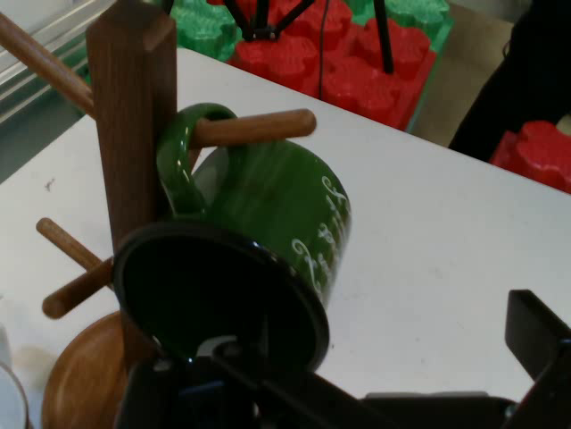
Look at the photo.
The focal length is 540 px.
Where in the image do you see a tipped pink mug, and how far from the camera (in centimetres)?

I can't see the tipped pink mug here.

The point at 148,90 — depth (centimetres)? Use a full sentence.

The camera is separated from the point at 148,90 by 18.0 cm.

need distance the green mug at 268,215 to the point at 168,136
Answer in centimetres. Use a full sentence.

Taking depth into account, the green mug at 268,215 and the point at 168,136 are 4.6 cm apart.

